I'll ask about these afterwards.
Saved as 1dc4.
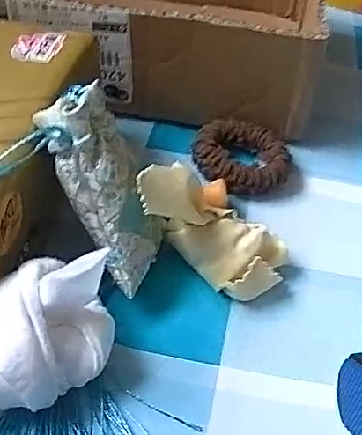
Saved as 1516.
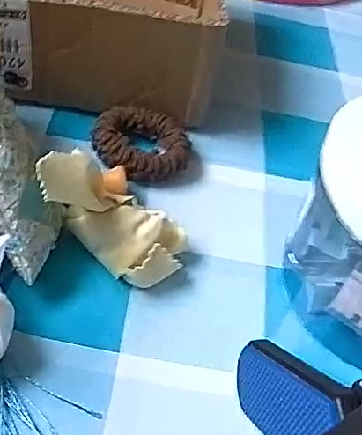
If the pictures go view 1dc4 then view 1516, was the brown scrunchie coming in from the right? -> yes
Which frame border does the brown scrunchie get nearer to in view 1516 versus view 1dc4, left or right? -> left
